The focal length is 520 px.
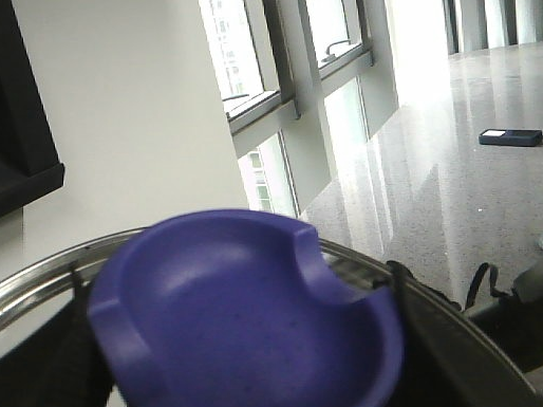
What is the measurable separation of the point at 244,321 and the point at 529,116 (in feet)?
4.541

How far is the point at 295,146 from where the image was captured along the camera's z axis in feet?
5.855

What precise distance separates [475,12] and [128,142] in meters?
2.051

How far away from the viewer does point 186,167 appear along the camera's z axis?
736 mm

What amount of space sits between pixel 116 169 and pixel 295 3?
1.128m

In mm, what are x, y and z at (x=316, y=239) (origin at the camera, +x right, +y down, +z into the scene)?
(9, 8, 111)

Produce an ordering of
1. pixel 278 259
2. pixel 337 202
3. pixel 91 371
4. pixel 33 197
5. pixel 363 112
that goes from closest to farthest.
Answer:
1. pixel 91 371
2. pixel 278 259
3. pixel 33 197
4. pixel 337 202
5. pixel 363 112

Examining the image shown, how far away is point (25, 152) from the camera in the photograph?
43.8cm

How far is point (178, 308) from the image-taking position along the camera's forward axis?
0.331 ft

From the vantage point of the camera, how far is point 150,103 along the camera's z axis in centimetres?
66.5

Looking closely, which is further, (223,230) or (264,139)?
(264,139)

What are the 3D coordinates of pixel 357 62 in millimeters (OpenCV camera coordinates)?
(381, -622, 2275)

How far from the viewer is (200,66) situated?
75.3cm

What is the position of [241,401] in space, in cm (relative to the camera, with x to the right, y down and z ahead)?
(-0.5, 3.3, 8.9)

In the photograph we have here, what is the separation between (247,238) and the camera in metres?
0.111

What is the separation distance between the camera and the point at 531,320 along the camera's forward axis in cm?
38.1

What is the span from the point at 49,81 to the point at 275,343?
51.5 cm

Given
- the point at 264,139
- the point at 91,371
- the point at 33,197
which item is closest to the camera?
the point at 91,371

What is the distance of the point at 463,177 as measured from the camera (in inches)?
41.77

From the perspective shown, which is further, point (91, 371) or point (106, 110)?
point (106, 110)

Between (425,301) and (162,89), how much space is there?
634mm

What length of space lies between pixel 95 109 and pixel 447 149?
34.53 inches

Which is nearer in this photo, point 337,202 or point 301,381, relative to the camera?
point 301,381
